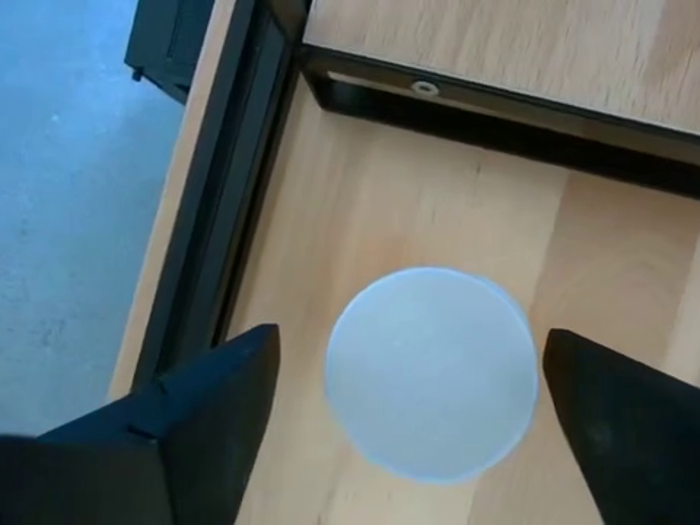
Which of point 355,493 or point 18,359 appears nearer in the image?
point 355,493

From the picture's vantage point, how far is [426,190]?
0.159 metres

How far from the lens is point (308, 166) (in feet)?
0.539

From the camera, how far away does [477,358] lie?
0.095 metres

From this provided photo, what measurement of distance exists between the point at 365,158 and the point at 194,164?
0.055 meters

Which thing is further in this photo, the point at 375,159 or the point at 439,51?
the point at 375,159

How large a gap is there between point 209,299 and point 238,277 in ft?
0.048

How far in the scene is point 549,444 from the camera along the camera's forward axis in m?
0.154

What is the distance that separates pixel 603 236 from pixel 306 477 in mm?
130

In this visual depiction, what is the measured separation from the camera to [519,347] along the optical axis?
9.4cm

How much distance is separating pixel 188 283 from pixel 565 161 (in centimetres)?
12.3

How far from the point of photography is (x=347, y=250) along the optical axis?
163mm

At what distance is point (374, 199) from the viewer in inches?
6.37

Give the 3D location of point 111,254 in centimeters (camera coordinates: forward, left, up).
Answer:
(104.2, 51.5, 1.7)

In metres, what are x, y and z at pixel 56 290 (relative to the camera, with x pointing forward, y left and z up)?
(1.065, 0.648, -0.063)

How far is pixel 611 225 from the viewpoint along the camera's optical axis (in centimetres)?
15.2

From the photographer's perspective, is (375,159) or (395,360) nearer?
(395,360)

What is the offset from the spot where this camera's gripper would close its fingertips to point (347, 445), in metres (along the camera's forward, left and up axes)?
(0.054, 0.016, -0.043)

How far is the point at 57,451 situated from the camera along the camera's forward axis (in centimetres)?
4.3

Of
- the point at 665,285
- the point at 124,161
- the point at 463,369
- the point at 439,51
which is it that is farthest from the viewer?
the point at 124,161

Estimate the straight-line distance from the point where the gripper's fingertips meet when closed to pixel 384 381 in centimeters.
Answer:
1.5

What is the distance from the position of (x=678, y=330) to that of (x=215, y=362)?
0.147m

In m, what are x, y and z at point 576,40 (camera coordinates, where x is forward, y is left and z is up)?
(0.111, -0.055, 0.054)

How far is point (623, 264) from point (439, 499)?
0.330ft

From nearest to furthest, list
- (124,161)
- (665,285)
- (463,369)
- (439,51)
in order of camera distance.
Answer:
(463,369), (439,51), (665,285), (124,161)

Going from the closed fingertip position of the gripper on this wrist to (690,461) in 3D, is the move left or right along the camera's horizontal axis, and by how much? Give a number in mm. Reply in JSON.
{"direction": "right", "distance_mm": 32}

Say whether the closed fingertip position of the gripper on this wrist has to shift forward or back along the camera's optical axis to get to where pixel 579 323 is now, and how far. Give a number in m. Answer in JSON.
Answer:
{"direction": "forward", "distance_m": 0.044}
